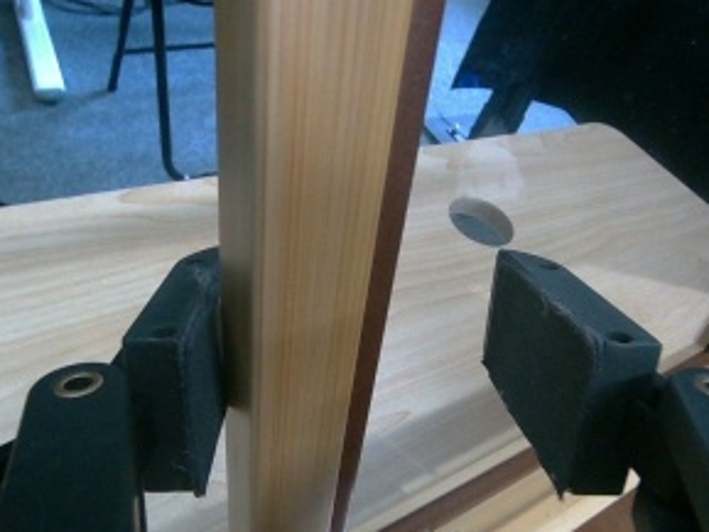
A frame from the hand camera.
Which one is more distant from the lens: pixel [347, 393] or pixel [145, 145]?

pixel [145, 145]

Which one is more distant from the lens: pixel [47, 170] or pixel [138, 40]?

pixel [138, 40]

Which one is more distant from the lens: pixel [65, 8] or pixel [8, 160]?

pixel [65, 8]

